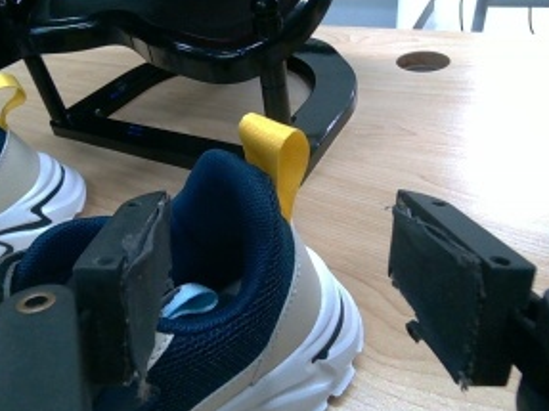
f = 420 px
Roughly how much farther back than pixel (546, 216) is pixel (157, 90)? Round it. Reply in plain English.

Measured from the camera, pixel (157, 90) sits behind pixel (546, 216) by 19 cm.

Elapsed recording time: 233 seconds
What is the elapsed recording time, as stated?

The stated elapsed recording time is 233 seconds.

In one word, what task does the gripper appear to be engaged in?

Grasping

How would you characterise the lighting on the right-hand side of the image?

The lighting there is bright, with a strong glare washing out part of the surface.

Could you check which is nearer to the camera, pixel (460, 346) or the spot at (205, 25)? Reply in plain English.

Between pixel (460, 346) and the spot at (205, 25), the one that comes first in depth is pixel (460, 346).

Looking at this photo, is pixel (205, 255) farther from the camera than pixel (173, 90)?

nope

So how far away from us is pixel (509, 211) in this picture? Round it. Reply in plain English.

The image puts pixel (509, 211) at a depth of 26 cm.

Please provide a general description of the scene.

A pair of shoes with dark blue collars, white soles and yellow heel loops is on a light wood-grain tabletop. The dark jaws of a gripper are positioned around the nearer shoe, while the other shoe is partly visible at the left edge. A black object with a curved frame stands behind them.

